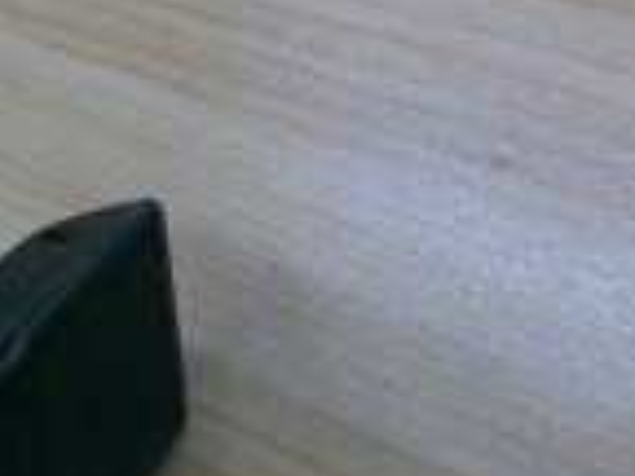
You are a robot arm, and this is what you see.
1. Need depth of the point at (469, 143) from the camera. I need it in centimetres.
11.5 cm.
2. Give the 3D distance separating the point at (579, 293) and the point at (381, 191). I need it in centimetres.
2.6 cm.
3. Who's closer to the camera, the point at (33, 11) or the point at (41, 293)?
The point at (41, 293).
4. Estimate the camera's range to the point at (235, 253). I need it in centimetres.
11.4 cm.
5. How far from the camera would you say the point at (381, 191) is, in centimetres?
11.4 cm.
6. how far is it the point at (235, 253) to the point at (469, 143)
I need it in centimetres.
3.0 cm.
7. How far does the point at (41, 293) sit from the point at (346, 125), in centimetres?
5.1 cm.
